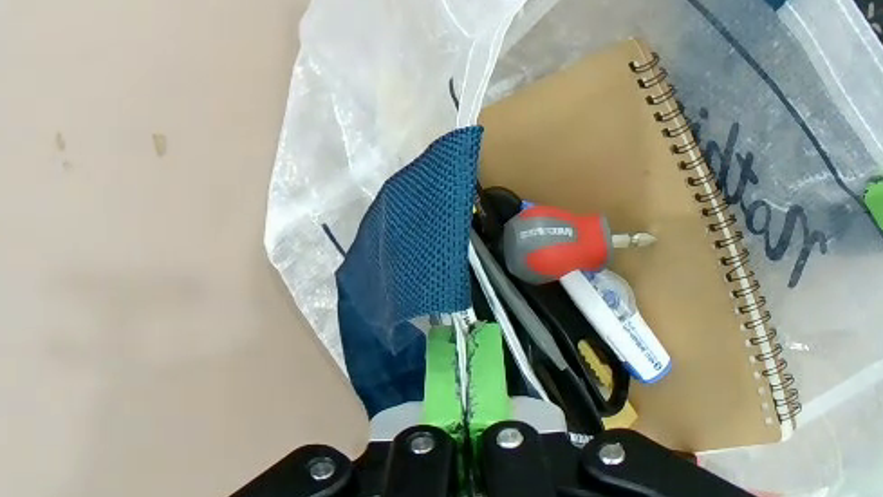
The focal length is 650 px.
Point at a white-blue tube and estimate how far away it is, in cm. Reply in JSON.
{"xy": [623, 326], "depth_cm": 22.7}
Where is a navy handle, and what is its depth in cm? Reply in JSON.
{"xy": [412, 259], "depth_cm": 13.5}
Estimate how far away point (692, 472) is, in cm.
10.0
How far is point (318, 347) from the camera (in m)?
0.331
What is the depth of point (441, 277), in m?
0.132
